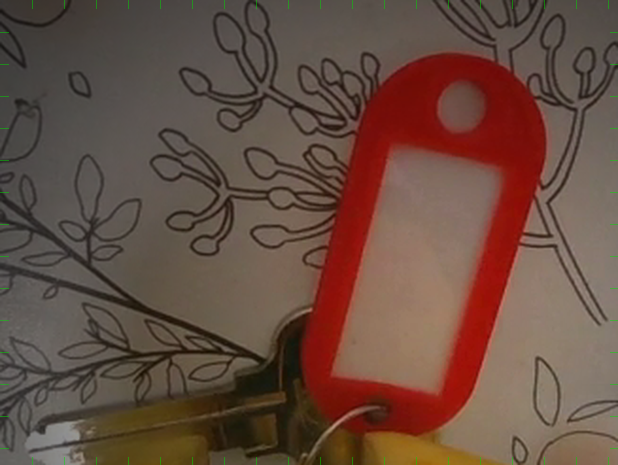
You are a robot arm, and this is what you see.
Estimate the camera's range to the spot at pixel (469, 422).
0.102 metres.
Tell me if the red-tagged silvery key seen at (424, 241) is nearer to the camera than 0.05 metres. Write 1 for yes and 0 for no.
0
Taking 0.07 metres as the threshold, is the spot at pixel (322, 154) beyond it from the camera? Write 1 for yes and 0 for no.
1
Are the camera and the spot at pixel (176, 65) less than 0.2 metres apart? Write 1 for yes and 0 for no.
1
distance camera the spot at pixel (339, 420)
0.095 metres.
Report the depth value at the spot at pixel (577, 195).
0.092 metres.
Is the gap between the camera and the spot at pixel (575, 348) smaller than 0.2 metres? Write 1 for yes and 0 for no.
1
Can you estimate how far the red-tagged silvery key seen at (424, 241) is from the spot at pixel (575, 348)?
0.027 metres.
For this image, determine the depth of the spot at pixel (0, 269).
0.089 metres.
